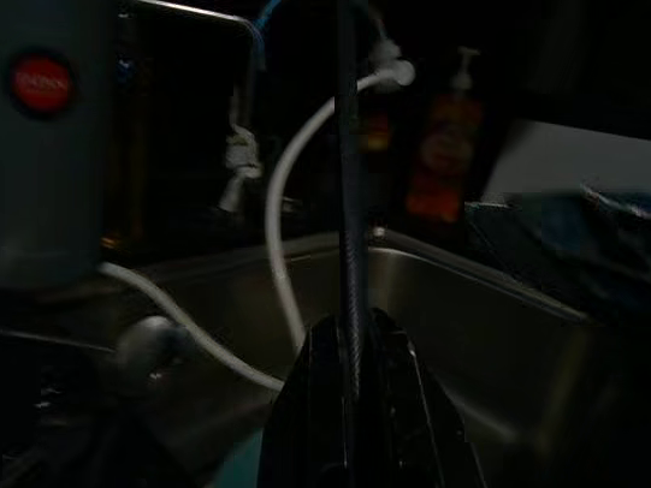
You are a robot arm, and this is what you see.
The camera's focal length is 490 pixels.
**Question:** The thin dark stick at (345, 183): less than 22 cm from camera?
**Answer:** yep

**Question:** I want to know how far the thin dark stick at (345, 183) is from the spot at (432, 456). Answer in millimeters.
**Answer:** about 56 mm

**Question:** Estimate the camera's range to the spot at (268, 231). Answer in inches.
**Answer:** about 16.8 in

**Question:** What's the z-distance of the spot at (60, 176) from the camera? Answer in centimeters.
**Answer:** about 34.5 cm

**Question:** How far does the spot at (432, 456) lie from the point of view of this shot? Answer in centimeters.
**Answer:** about 6.8 cm

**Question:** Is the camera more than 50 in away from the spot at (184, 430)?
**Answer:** nope

